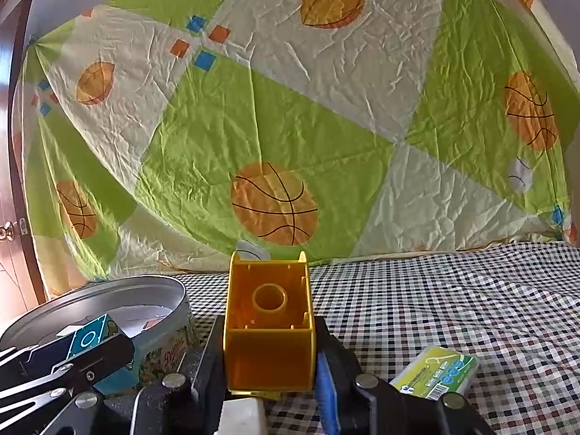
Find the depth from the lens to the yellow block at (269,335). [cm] The camera is 9.6cm from the yellow block at (269,335).
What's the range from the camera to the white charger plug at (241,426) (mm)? About 171mm.
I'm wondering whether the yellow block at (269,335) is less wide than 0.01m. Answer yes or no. no
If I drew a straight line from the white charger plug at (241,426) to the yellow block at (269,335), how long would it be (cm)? Somewhere around 11.8cm.
